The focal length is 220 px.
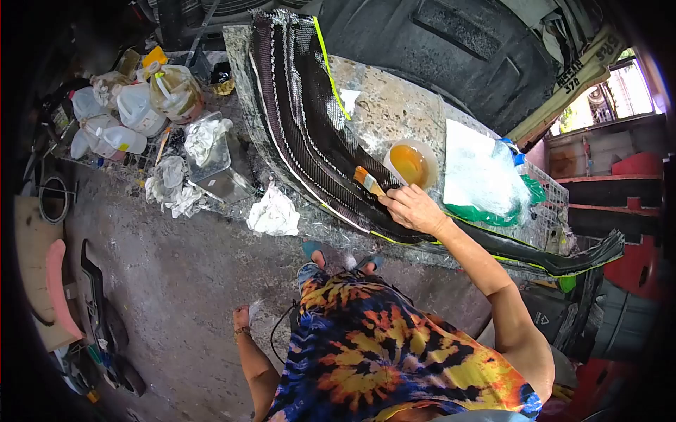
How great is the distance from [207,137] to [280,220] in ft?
1.07

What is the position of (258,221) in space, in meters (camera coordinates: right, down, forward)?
(-0.271, 0.035, 0.610)

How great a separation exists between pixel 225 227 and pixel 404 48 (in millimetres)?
1720

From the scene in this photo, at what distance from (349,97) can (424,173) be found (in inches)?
14.86

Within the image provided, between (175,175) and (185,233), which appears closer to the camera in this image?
(175,175)

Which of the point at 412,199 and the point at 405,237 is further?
the point at 405,237

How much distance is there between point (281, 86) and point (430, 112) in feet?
2.15

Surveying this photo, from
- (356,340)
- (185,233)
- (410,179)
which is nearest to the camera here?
(356,340)

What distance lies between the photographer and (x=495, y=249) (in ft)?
2.39

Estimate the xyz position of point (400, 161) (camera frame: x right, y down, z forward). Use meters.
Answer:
(0.174, -0.162, 0.697)

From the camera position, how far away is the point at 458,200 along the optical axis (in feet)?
2.36

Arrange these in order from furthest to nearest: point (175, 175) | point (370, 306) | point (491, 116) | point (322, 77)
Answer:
point (491, 116)
point (175, 175)
point (370, 306)
point (322, 77)

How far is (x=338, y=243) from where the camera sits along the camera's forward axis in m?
0.68

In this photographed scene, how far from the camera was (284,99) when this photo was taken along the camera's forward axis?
1.040ft

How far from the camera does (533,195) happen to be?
2.551ft

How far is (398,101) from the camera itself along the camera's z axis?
73.1cm

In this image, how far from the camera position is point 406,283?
152.9cm

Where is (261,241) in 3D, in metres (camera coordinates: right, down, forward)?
(-0.569, 0.211, 1.335)

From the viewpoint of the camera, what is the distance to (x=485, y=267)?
1.236 feet

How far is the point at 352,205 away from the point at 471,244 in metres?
0.29

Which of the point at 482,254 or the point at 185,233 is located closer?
the point at 482,254

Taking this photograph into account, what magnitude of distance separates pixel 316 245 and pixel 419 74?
1397mm

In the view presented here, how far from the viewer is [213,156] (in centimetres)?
39.0
